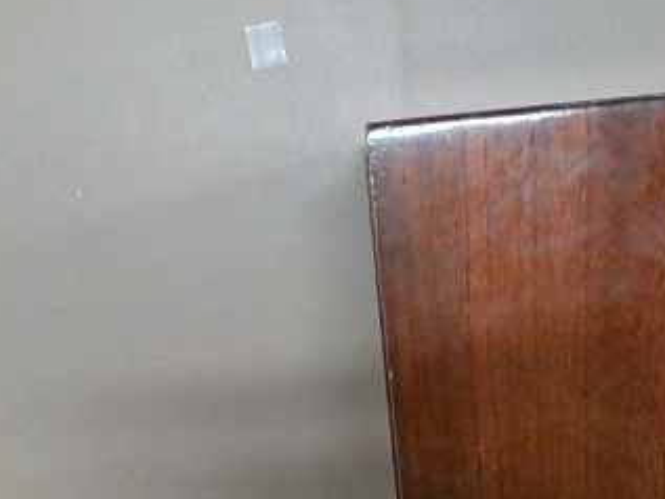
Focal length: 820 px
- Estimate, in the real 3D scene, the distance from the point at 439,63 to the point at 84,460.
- 37.5cm
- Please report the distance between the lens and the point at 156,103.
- 55.8cm
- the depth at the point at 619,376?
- 35.9cm
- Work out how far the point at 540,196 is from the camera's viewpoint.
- 35.4cm
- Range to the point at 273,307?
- 56.8cm
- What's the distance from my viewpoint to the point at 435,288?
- 35.8cm
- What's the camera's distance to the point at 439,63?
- 55.4cm
